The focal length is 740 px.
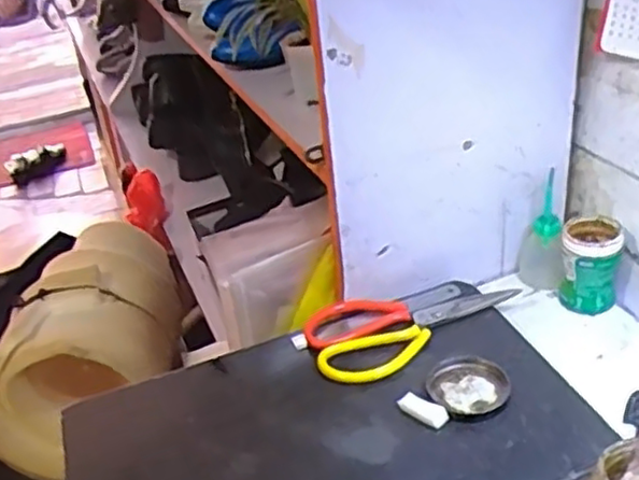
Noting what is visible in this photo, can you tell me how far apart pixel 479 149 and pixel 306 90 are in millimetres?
261

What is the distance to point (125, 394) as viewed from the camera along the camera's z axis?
0.697 m

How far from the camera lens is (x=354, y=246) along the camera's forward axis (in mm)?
723

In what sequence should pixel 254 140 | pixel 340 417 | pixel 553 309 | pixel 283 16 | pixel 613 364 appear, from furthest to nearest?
pixel 254 140, pixel 283 16, pixel 553 309, pixel 613 364, pixel 340 417

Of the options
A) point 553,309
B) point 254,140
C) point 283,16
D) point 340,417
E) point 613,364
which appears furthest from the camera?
point 254,140

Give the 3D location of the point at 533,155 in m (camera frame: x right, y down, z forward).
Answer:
(0.210, -0.083, 0.739)

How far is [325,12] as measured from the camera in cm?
59.2

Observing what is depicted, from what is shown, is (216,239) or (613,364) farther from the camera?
(216,239)

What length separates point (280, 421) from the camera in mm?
623

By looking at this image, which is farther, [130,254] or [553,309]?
[130,254]

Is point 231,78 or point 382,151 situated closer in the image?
point 382,151

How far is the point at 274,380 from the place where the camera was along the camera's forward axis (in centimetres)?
67.9

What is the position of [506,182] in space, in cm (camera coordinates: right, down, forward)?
(18.5, -5.7, 74.4)

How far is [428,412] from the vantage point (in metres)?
0.603

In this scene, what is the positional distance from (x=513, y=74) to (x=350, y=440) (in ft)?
1.212

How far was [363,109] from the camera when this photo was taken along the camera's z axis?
66.5cm

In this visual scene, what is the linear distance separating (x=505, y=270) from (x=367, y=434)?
283 millimetres

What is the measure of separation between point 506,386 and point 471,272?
188 millimetres

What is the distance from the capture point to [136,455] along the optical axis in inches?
24.26

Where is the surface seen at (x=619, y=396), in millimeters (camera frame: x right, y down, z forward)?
(261, 136, 646)

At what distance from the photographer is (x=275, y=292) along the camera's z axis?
2.537ft

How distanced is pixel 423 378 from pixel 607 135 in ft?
0.994

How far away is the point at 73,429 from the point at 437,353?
333 mm
